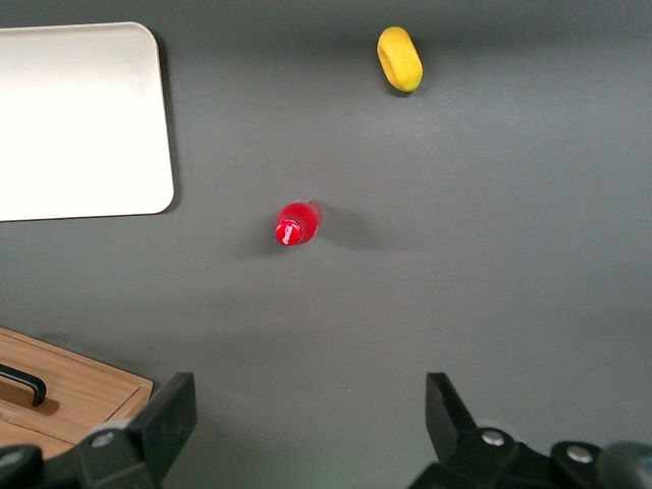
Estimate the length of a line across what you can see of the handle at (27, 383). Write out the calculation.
Physical size ≈ 6.9 cm
Opposite edges: (7, 365), (44, 399)
Size in pixels = √((44 − 7)² + (399 − 365)²) = 50 px
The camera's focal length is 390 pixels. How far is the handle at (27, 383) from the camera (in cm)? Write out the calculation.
Depth = focal length × physical size / size in pixels = 390 × 6.9 / 50 = 53.8 cm
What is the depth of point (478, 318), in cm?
62.6
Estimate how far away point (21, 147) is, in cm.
58.5
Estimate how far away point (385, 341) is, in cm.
63.5
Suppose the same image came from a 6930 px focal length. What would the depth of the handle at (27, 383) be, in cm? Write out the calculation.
Depth = focal length × physical size / size in pixels = 6930 × 6.9 / 50 = 956.3 cm
